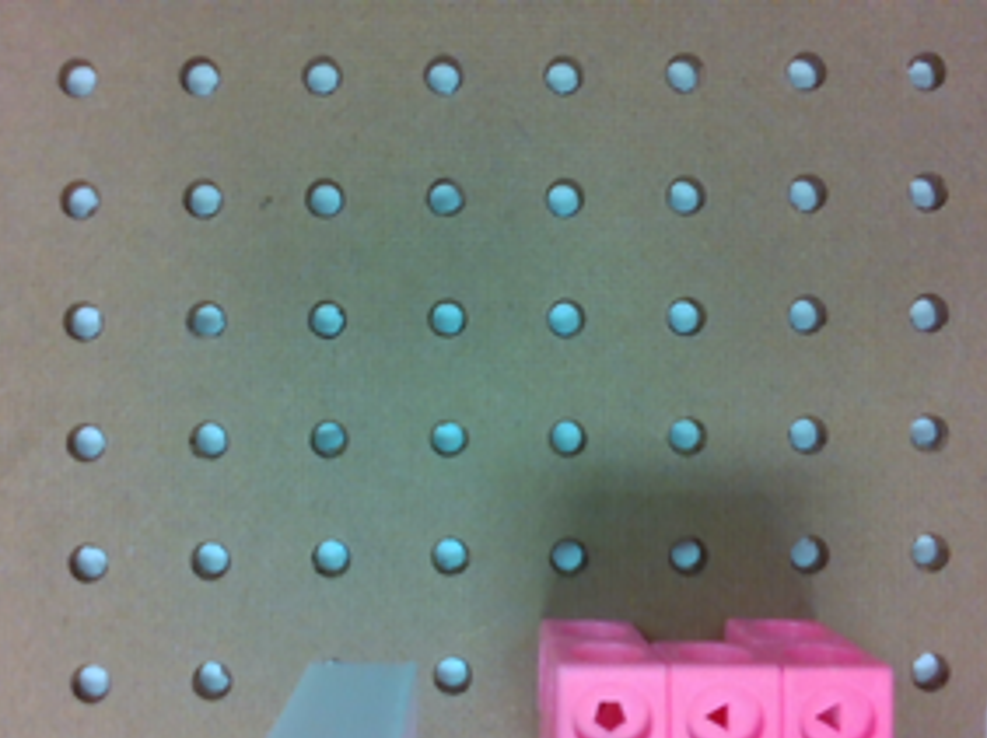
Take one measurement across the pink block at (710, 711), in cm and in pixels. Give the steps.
Actual size ≈ 1.8 cm
Edge pixels: (670, 711), (778, 711)
Size in the image = 778 - 670 = 108 px
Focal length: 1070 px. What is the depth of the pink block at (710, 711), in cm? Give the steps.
Distance from the camera = focal length · actual size / size in the image = 1070 · 1.8 / 108 = 17.8 cm
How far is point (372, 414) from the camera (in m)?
0.22
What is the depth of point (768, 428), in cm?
22.4
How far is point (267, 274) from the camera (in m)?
0.22
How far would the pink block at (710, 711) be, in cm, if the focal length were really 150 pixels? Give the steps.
Distance from the camera = focal length · actual size / size in the image = 150 · 1.8 / 108 = 2.5 cm
